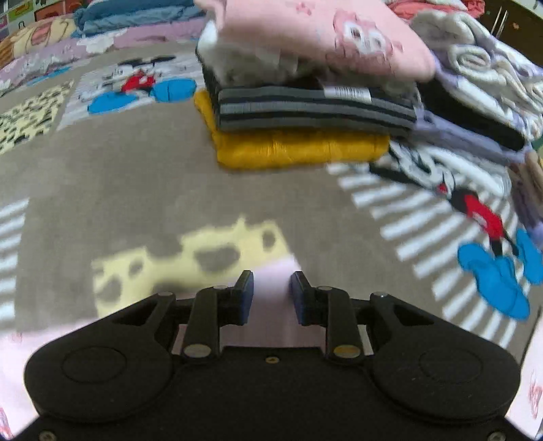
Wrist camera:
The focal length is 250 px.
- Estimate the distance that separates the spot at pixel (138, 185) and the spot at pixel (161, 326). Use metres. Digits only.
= 0.156
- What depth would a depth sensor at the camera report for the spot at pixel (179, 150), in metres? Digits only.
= 0.228
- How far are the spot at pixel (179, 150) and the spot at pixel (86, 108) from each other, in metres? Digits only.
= 0.225
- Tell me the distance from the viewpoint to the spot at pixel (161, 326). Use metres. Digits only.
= 0.072
